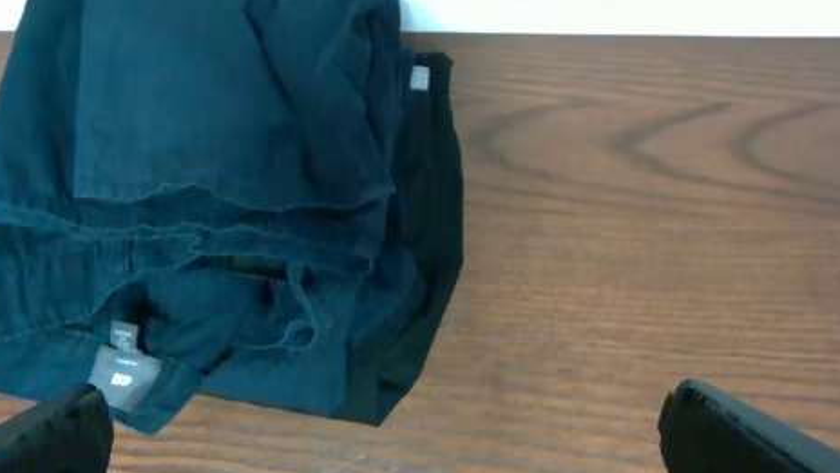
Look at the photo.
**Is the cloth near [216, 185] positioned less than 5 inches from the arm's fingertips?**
no

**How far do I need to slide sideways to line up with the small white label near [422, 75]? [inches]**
0.9 inches to the right

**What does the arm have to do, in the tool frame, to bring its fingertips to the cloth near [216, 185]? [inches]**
3.7 inches to the left / 2.3 inches down / 8.6 inches forward

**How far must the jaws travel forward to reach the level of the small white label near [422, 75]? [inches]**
roughly 13.5 inches

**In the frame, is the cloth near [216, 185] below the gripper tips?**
no

